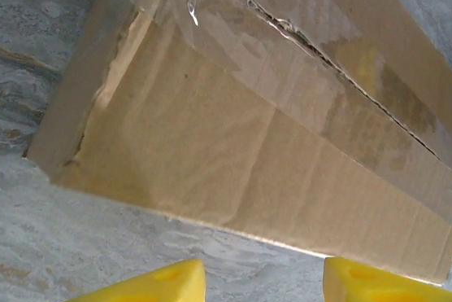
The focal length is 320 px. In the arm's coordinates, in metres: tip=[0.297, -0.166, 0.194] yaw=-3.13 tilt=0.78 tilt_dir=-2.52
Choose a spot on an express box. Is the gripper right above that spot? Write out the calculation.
Express box: pixel (261, 122)
Spot straight below the gripper: (109, 197)
Offset right in the image ≈ 0.008 m
Offset up in the image ≈ 0.045 m
Image right, in the arm's axes = (cos(yaw), sin(yaw)) = (cos(-3.13), sin(-3.13)) = (-1.000, -0.012)
Image up, in the arm's axes = (-sin(yaw), cos(yaw)) = (0.012, -1.000)
Move = offset right * image right + offset up * image up = 0.008 * (-1.000, -0.012) + 0.045 * (0.012, -1.000) = (-0.007, -0.045) m
Target = tip + move = (0.297, -0.166) + (-0.007, -0.045) = (0.290, -0.211) m
Distance to move = sqrt((-0.007)^2 + (-0.045)^2) = 0.046 m
Lined up (within 0.02 m)? 0.046 >= 0.02, so no
